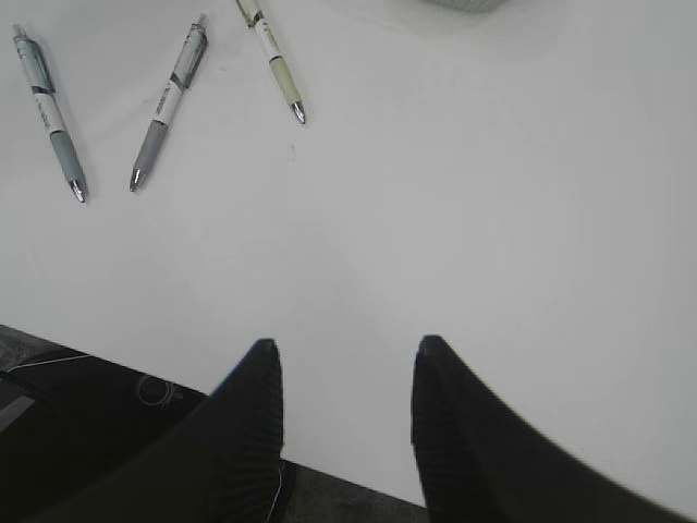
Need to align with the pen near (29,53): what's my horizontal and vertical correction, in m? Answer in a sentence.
In the plane at right angles to the fingers, the tool must move to align with the pen near (29,53) by 0.229 meters left and 0.034 meters up.

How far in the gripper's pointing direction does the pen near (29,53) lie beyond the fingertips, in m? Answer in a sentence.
Projected onto the approach axis, the distance from the fingertips to the pen near (29,53) comes to 0.331 meters.

